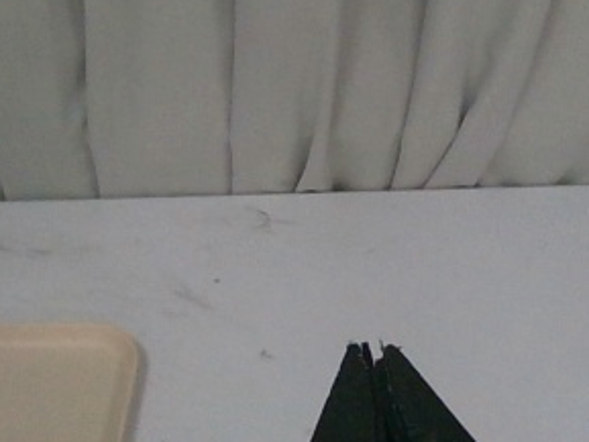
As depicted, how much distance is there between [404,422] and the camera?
0.277 feet

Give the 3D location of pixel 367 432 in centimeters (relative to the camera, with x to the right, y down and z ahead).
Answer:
(0.7, 2.1, 8.2)

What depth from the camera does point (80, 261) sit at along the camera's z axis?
54.6cm

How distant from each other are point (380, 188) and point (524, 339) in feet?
0.60

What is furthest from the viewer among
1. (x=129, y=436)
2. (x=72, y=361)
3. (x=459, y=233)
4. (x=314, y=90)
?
(x=459, y=233)

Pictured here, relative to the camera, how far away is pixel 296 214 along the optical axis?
598mm

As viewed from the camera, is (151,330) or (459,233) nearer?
(151,330)

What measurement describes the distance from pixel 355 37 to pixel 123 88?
0.516ft

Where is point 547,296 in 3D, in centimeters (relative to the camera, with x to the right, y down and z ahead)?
(16.1, 4.8, 52.4)

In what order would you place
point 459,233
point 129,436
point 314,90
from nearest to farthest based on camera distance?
point 129,436, point 314,90, point 459,233

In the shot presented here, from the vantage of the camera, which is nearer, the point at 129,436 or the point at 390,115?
the point at 129,436

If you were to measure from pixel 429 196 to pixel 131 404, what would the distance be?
0.29 m

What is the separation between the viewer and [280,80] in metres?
0.54

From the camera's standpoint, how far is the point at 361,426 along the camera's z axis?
3.27 inches

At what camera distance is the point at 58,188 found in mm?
598

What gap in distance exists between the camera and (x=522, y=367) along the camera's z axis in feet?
1.54

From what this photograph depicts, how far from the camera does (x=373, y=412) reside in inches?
3.39

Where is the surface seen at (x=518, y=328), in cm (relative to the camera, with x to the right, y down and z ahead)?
(13.6, 6.5, 49.9)

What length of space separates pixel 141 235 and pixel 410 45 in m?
0.23

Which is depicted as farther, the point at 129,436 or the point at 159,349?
the point at 159,349

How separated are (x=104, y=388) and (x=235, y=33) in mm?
231

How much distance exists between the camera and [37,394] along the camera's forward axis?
446 mm

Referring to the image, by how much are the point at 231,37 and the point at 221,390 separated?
0.731 ft
